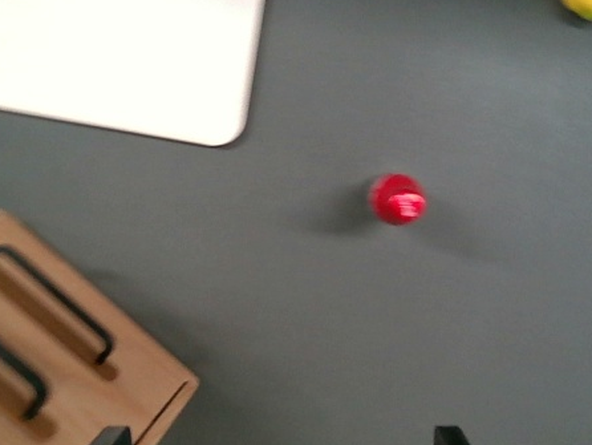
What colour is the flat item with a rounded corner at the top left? It is white.
In this picture, how far from the camera is the spot at column 120, row 268? [millimeters] Number only. 667
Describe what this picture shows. A slightly blurry view of a grey surface with a small shiny round-looking object, a flat board with a rounded corner, and part of a wooden item with handles.
Compare the depth of the spot at column 120, row 209 and the point at pixel column 398, row 199; which is closer to the camera? point at pixel column 398, row 199
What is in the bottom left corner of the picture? A wooden box with black handles
